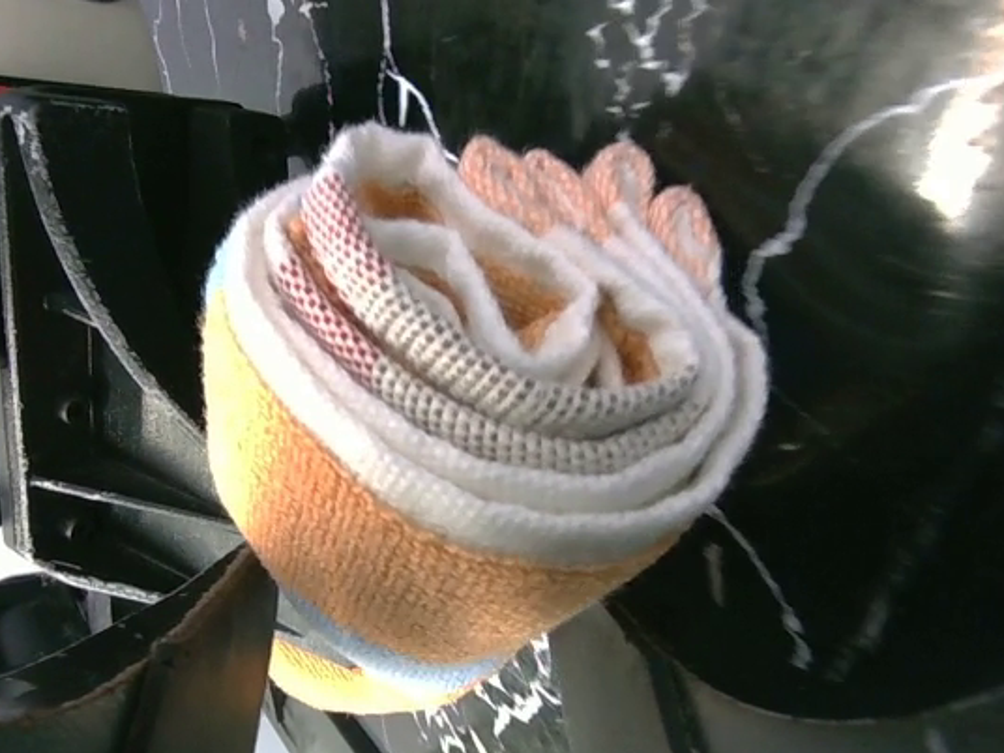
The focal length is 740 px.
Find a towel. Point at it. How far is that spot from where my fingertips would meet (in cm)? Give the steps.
Where the fingertips would meet: at (408, 553), depth ≈ 14.9 cm
Towel: at (487, 383), depth ≈ 7.4 cm
Forward = object depth − fingertip depth = 7.4 − 14.9 = -7.5 cm
Right of the fingertips ≈ 0.9 cm
Down from the fingertips ≈ -2.7 cm
Distance = √(forward² + right² + down²) = √((-7.5)² + 0.9² + (-2.7)²) = 8.0 cm
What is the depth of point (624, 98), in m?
0.099
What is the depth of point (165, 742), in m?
0.081
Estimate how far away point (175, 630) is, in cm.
9.5
